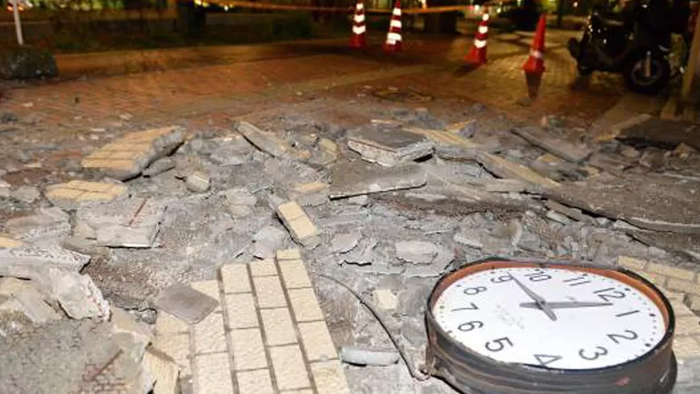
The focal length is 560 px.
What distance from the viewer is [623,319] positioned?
2.48 m

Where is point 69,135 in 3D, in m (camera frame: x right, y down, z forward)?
(-2.68, -0.58, 5.34)

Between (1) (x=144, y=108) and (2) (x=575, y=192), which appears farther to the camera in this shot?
(1) (x=144, y=108)

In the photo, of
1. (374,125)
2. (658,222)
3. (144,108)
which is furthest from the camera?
(144,108)

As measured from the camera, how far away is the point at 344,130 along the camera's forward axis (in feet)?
18.5

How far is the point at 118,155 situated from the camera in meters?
4.39

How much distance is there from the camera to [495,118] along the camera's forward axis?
684 cm

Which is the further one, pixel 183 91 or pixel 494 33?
pixel 494 33

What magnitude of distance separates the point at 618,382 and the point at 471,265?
3.03 ft

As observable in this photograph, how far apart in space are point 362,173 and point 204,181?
1164mm

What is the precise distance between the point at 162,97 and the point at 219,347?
17.4 ft

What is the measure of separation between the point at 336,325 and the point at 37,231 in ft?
6.52

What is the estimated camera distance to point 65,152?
4.90 metres

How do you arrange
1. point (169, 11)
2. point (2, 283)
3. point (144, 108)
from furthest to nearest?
point (169, 11)
point (144, 108)
point (2, 283)

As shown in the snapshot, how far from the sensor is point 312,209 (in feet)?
13.0

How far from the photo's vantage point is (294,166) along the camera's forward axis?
457cm

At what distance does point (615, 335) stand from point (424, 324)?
0.90 metres

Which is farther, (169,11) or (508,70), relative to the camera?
(169,11)

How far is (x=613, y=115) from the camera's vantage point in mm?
7002

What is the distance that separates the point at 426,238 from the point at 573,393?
166 centimetres

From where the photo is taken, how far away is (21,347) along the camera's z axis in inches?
87.8

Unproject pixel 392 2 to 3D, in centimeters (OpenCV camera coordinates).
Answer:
(156, -710, 2067)

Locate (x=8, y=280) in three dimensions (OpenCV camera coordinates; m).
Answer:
(-1.72, 0.42, 2.81)
